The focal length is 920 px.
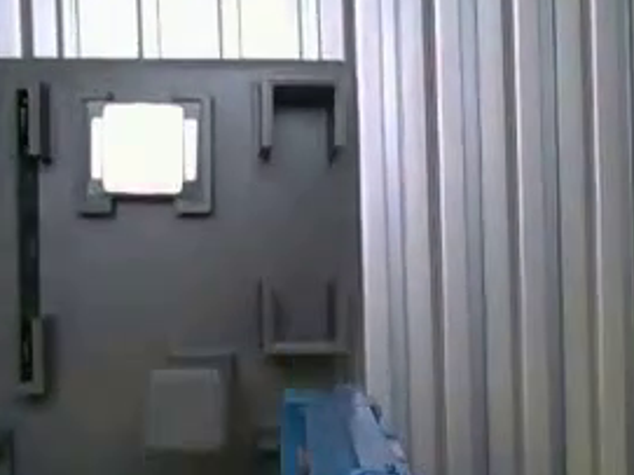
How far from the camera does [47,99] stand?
440 millimetres

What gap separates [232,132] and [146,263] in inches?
2.99

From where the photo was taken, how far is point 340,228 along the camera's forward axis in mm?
454

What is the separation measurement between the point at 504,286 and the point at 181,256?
16.1 centimetres

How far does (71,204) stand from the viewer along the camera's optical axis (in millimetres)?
442

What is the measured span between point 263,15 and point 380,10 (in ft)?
0.191

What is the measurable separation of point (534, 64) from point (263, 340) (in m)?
0.193

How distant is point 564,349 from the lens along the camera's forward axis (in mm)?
465

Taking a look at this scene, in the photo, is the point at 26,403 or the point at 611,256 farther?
the point at 611,256

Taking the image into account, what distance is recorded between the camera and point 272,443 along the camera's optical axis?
1.376 ft

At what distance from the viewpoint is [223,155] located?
1.474ft

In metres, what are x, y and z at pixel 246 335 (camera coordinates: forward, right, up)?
(0.450, -0.035, -0.049)

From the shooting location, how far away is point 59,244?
441mm

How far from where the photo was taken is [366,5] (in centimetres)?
46.4

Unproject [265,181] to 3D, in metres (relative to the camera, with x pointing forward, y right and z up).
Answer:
(0.450, -0.025, 0.027)

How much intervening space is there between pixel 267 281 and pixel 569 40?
0.636 ft

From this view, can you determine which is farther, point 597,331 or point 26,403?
point 597,331

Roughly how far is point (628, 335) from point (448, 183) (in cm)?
12.1

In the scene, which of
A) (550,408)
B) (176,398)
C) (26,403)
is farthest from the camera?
(550,408)

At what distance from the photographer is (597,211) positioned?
471 mm

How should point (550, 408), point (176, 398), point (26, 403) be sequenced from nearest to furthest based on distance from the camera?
point (176, 398) → point (26, 403) → point (550, 408)

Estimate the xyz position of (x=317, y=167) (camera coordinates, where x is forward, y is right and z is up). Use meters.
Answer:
(0.453, 0.000, 0.034)
